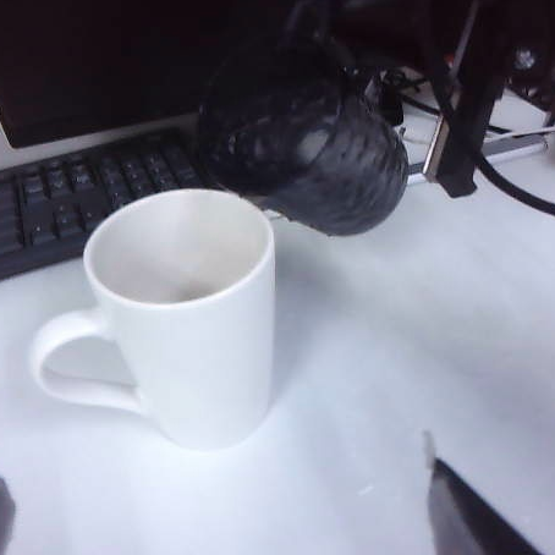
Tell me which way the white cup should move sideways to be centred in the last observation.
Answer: right
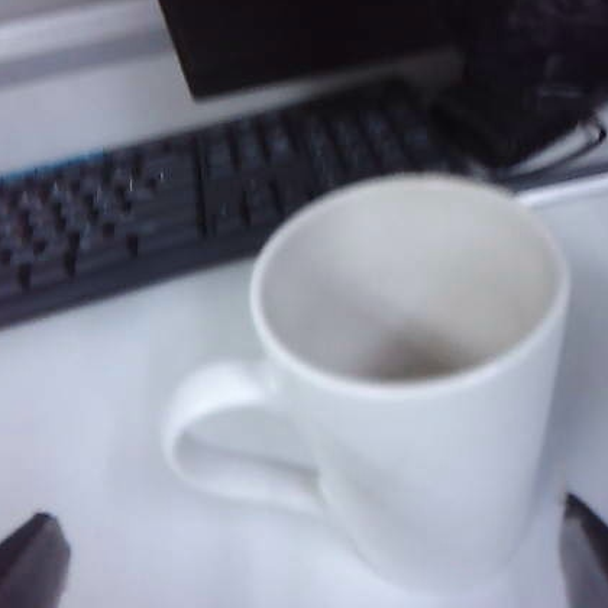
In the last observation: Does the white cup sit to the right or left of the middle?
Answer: right
